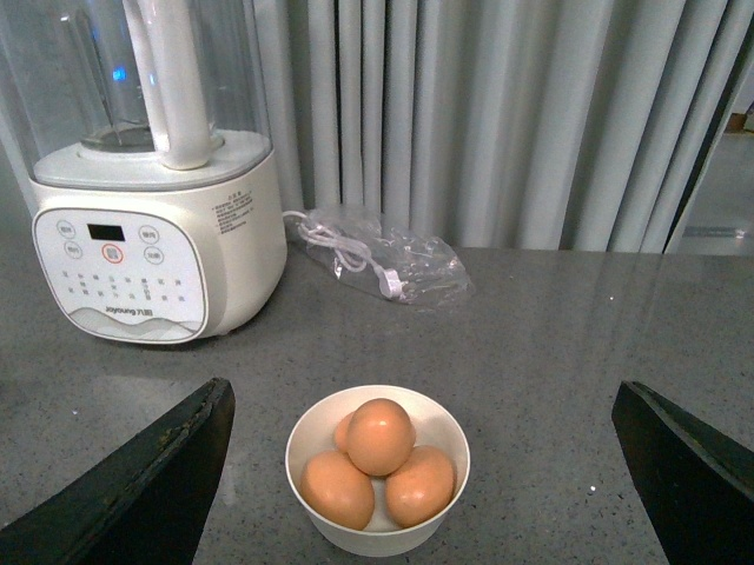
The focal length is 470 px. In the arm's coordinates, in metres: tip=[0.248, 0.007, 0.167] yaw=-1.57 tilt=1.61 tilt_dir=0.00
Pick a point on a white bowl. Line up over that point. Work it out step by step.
White bowl: pixel (372, 540)
Where the gripper would land: below the picture
Error right in the picture ≈ -0.014 m
Error up in the picture ≈ 0.088 m
Picture right, in the arm's axes = (cos(yaw), sin(yaw)) = (cos(-1.57), sin(-1.57)) = (0.001, -1.000)
Picture up, in the arm's axes = (-sin(yaw), cos(yaw)) = (1.000, 0.001)
Move = error right × picture right + error up × picture up = -0.014 × (0.001, -1.000) + 0.088 × (1.000, 0.001) = (0.088, 0.014) m
Goal = tip + move = (0.248, 0.007) + (0.088, 0.014) = (0.336, 0.021) m
Length of the move = √(0.088² + 0.014²) = 0.089 m
Lined up before the move (within 0.02 m)? 0.089 ≥ 0.02, so no
